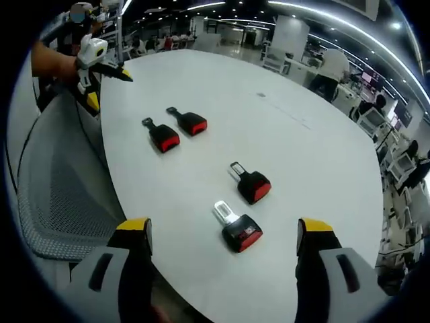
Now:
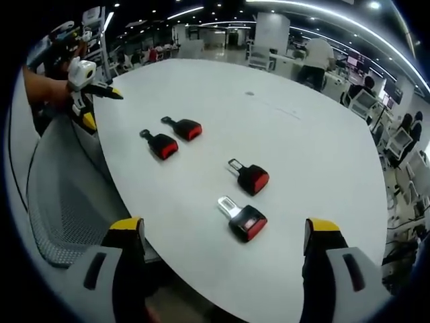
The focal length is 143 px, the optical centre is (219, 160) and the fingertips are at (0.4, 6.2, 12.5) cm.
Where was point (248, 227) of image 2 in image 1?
[241, 238]
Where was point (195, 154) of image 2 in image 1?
[197, 151]
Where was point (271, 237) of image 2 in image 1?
[265, 249]
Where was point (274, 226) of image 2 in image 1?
[269, 239]
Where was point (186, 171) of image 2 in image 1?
[185, 169]
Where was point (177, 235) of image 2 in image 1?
[166, 236]
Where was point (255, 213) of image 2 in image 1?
[251, 224]
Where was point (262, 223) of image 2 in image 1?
[257, 235]
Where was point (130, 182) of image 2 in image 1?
[125, 172]
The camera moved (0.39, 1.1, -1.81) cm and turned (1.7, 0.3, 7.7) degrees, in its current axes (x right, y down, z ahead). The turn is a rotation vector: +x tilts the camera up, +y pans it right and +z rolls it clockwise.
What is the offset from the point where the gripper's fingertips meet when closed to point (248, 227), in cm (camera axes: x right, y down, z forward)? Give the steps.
Match in image 1: (241, 238)
Lens distortion: too large to triangulate
Depth: about 20.9 cm
Right of the camera: about 4.6 cm
Down from the camera: about 10.8 cm
Offset = (right, down, depth) - fingertips = (4.6, 10.8, 20.9) - (0.4, 6.2, 12.5) = (4.2, 4.6, 8.4) cm
Would closing now pinch that exact spot? no
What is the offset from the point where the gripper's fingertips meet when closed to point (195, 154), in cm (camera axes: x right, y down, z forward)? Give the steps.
Match in image 1: (197, 151)
Lens distortion: small
Corrected for the turn = (197, 151) rotated by (-1.7, -0.3, -7.7) degrees = (196, 158)
Shift in y = 158 - 154 = 4 px, too small to triangulate
Depth: about 34.6 cm
Right of the camera: about -5.7 cm
Down from the camera: about -1.6 cm
Offset = (right, down, depth) - fingertips = (-5.7, -1.6, 34.6) - (0.4, 6.2, 12.5) = (-6.1, -7.8, 22.1) cm
Would closing now pinch that exact spot? no
